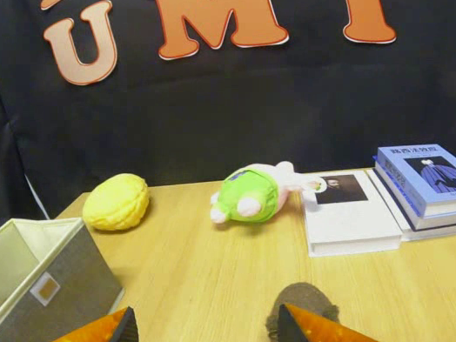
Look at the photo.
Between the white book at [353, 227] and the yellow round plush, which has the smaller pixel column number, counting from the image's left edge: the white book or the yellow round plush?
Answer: the yellow round plush
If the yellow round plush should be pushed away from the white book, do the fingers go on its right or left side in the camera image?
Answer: right
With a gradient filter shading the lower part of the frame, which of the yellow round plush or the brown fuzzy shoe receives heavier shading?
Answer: the brown fuzzy shoe
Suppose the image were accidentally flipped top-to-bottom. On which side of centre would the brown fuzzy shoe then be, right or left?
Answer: right
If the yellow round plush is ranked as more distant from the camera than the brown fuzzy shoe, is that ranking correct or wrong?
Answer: correct
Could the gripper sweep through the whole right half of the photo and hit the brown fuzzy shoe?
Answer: yes
